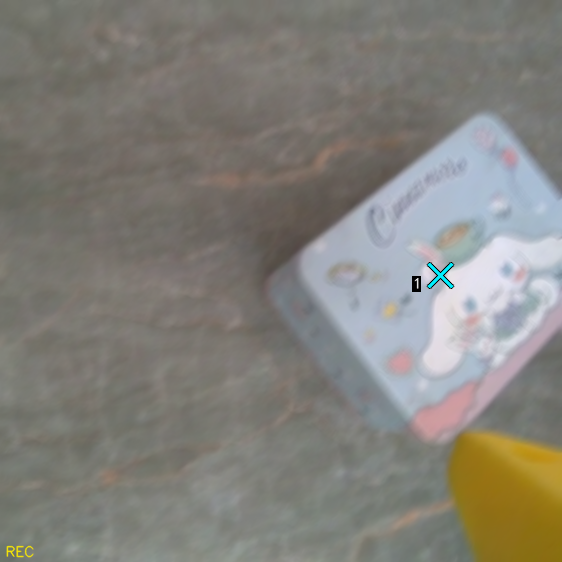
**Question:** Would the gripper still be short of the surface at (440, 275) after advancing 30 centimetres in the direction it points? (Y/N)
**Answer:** N

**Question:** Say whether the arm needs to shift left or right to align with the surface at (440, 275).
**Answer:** right

